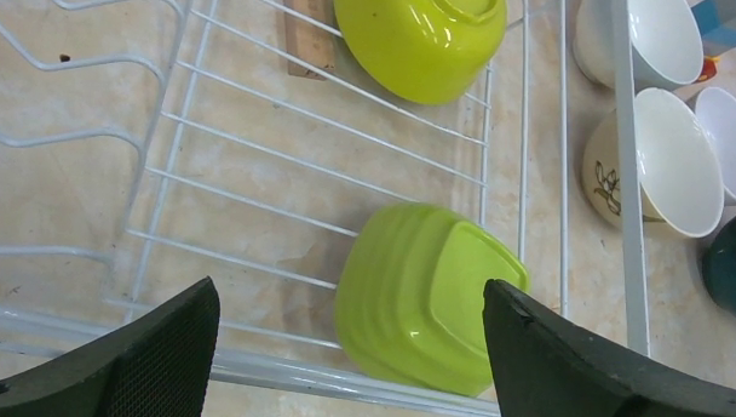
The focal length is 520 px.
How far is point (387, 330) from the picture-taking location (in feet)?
0.780

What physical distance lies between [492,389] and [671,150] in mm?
264

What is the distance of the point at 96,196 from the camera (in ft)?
0.804

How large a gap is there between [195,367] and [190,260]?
0.145 meters

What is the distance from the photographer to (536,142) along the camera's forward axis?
42.0cm

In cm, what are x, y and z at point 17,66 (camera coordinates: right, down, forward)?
(-16.7, -6.8, 24.3)

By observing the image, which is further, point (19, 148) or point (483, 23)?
point (483, 23)

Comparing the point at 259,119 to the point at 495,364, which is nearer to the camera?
the point at 495,364

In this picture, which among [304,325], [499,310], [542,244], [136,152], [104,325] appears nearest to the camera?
[499,310]

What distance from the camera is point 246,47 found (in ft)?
1.015

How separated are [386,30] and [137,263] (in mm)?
180

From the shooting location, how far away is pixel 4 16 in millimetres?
246

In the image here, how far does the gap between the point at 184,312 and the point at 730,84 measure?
710mm

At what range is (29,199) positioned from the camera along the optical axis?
23.0 cm

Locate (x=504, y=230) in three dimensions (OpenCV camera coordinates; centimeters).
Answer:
(9.7, 1.6, 37.7)

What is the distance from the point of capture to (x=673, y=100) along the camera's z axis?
41.8 centimetres

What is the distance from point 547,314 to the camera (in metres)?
0.115

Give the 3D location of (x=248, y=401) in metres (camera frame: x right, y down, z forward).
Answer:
(-0.060, 0.096, 0.256)

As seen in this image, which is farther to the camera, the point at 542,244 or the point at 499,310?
the point at 542,244

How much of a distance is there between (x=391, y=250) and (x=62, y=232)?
15.3 cm

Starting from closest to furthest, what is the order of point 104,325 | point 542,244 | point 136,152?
point 104,325 → point 136,152 → point 542,244

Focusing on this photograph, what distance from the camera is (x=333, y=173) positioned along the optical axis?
31.4cm

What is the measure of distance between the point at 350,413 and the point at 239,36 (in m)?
0.224
